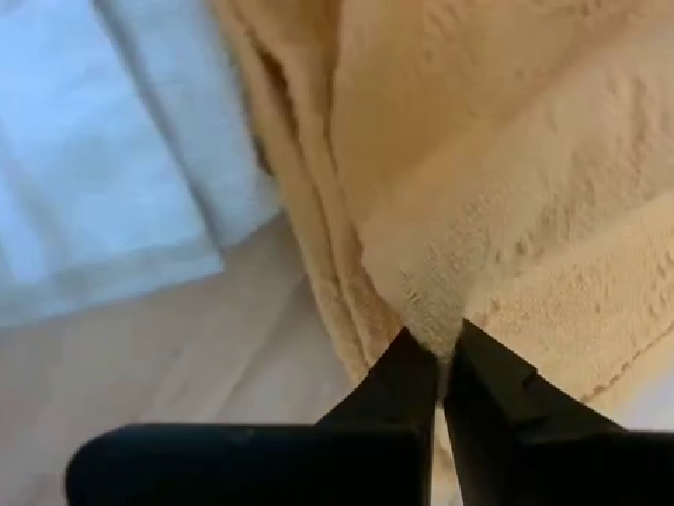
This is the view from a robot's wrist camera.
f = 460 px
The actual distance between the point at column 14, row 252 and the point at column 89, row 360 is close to 5 cm.
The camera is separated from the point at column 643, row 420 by 18 cm.
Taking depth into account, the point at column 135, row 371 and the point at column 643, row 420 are 19 cm apart.
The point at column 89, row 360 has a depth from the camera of 14 cm.
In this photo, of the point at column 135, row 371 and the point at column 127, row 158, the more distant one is the point at column 135, row 371.
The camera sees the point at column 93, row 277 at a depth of 11 cm.
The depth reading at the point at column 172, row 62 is 9 cm.
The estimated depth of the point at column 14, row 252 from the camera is 10 cm.
